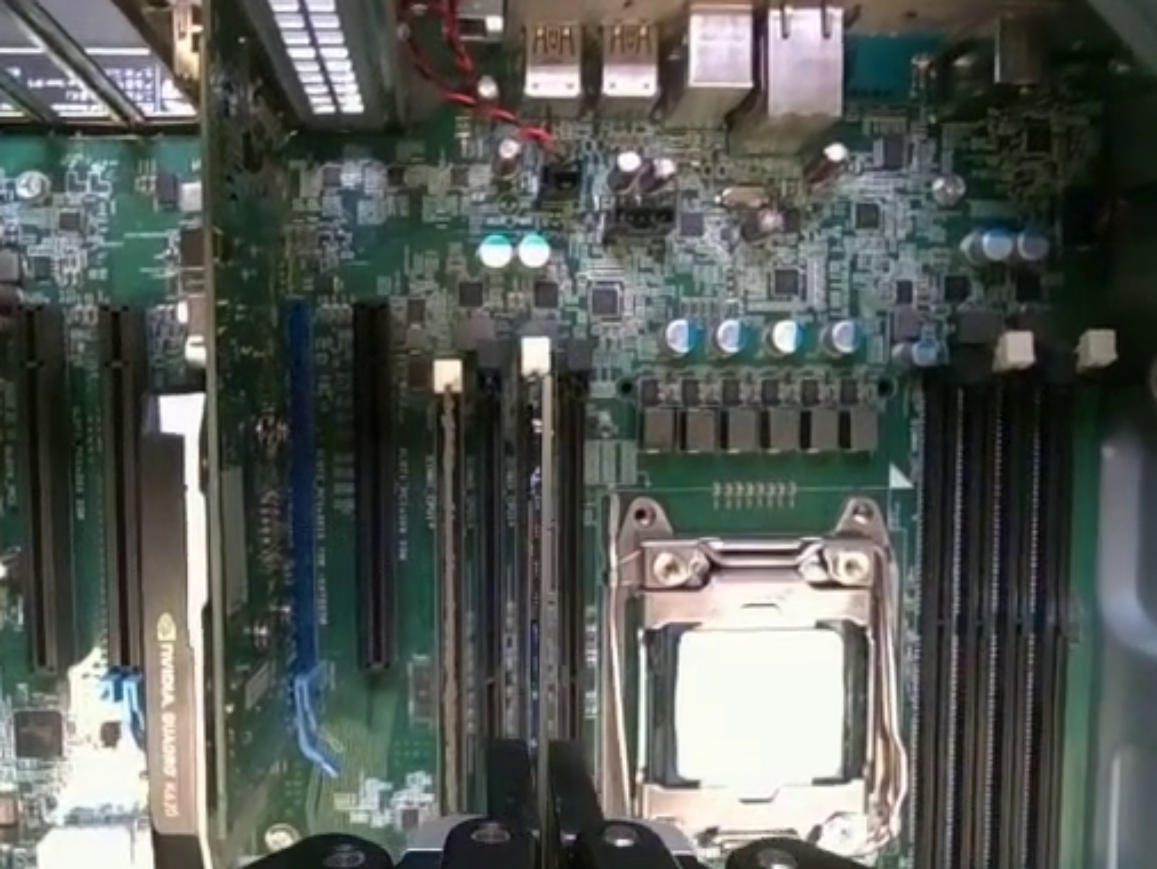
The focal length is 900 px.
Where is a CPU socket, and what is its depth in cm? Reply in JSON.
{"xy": [751, 723], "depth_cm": 22.6}
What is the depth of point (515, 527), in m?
0.23
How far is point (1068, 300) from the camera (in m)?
0.23
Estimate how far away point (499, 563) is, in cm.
22.5
